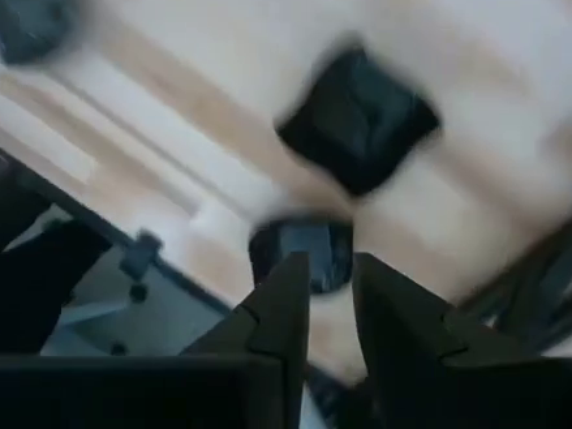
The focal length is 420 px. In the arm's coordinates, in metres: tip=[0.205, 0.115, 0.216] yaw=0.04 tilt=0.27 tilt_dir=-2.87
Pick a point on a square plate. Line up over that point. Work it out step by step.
Square plate: pixel (358, 119)
Spot straight below the gripper: (383, 104)
Error right in the image ≈ -0.016 m
Error up in the image ≈ -0.009 m
Image right, in the arm's axes = (cos(yaw), sin(yaw)) = (cos(0.04), sin(0.04)) = (0.999, 0.040)
Image up, in the arm's axes = (-sin(yaw), cos(yaw)) = (-0.040, 0.999)
Move = error right * image right + error up * image up = -0.016 * (0.999, 0.040) + (-0.009) * (-0.040, 0.999) = (-0.016, -0.010) m
Target = tip + move = (0.205, 0.115) + (-0.016, -0.010) = (0.189, 0.105) m
Length of the move = sqrt((-0.016)^2 + (-0.010)^2) = 0.019 m
Lined up already (within 0.02 m)? 0.019 < 0.02, so yes
